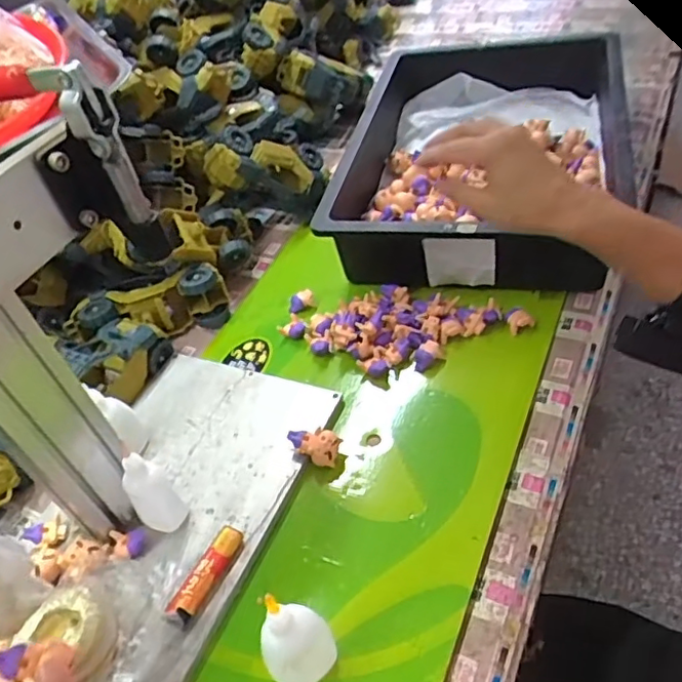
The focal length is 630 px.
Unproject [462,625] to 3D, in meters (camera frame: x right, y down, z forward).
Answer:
(0.084, 0.198, 0.438)

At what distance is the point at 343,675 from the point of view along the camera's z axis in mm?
424

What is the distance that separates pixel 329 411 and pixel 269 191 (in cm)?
31.6

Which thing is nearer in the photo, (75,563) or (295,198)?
(75,563)

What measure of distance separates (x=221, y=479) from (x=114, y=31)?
55.1cm

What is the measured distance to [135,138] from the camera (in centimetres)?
74.2

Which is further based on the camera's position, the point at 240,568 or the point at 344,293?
the point at 344,293

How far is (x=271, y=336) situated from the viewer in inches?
26.90

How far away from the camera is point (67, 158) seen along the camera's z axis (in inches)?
15.15

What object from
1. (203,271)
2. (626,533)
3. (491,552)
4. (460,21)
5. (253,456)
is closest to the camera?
(491,552)

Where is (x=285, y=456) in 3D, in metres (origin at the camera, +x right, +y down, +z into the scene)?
(-0.049, 0.102, 0.552)

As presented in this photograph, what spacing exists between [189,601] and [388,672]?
0.15 meters

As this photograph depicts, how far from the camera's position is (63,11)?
73.5 centimetres

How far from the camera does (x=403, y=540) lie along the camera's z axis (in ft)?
1.60

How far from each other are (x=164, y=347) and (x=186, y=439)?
0.376 ft

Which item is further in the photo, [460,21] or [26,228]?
[460,21]

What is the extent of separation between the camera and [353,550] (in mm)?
490

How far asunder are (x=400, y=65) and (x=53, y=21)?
16.84 inches

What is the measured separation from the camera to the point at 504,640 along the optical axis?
0.43 meters

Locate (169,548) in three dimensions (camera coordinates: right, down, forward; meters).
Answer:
(-0.139, 0.168, 0.510)

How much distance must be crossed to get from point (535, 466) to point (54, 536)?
406 millimetres

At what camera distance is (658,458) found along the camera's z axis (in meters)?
1.19

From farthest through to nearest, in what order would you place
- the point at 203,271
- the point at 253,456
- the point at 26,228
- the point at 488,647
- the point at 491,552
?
the point at 203,271 → the point at 253,456 → the point at 491,552 → the point at 488,647 → the point at 26,228
